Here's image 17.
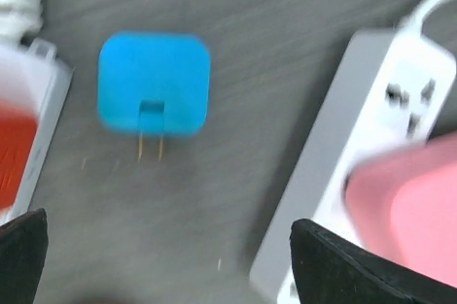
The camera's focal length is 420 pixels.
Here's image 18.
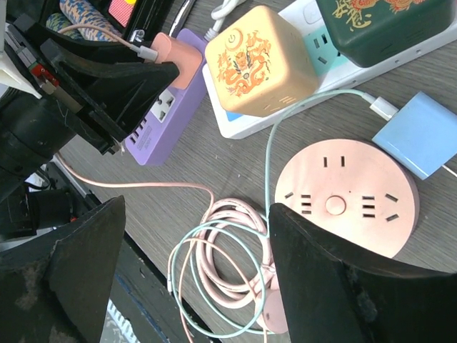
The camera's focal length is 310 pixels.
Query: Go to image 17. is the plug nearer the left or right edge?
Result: left
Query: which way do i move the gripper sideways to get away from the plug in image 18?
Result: left
